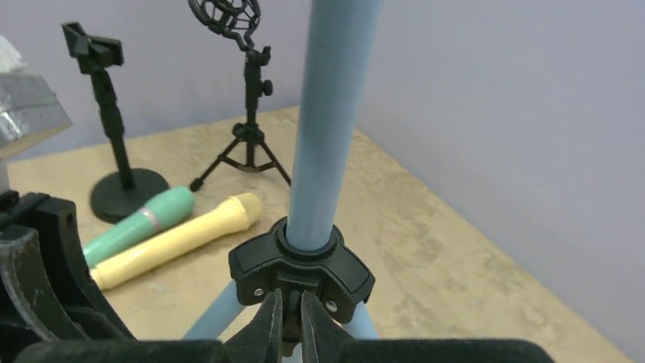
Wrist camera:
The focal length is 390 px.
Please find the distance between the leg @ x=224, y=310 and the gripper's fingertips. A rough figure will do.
4 centimetres

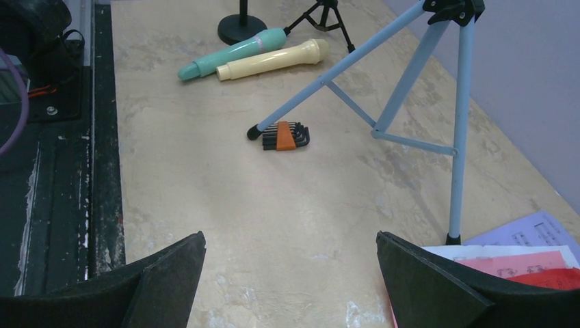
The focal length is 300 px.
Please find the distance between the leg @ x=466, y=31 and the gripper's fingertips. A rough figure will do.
30 centimetres

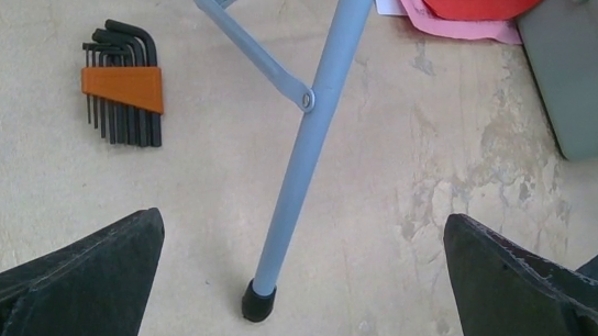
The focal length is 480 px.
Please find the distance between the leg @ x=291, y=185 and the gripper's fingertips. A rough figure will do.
9 centimetres

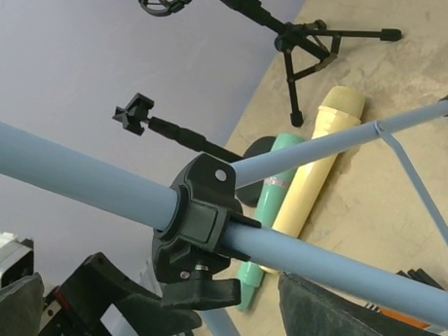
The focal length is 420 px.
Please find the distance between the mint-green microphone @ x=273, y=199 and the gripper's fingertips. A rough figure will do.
41 centimetres

